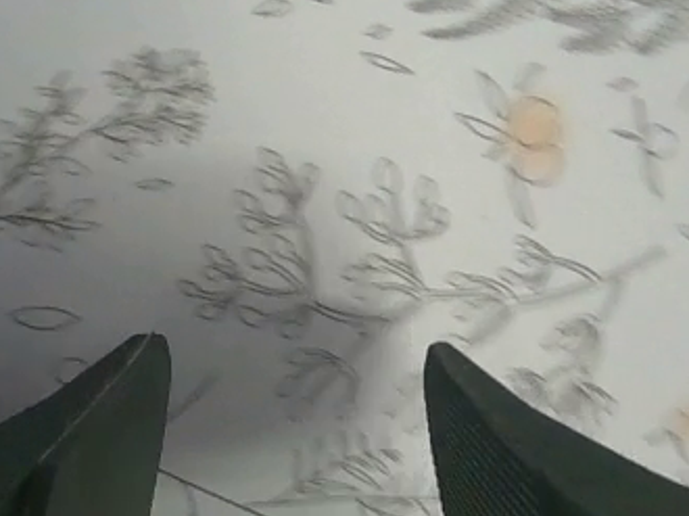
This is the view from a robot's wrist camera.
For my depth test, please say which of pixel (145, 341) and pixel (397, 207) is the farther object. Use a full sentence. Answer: Of pixel (145, 341) and pixel (397, 207), the more remote from the camera is pixel (397, 207).
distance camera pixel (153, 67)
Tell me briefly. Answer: The distance from the camera to pixel (153, 67) is 14.4 centimetres.
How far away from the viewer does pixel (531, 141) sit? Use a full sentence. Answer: The distance between the camera and pixel (531, 141) comes out to 16.7 centimetres.
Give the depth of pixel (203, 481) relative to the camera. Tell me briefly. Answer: The camera is separated from pixel (203, 481) by 16.0 centimetres.
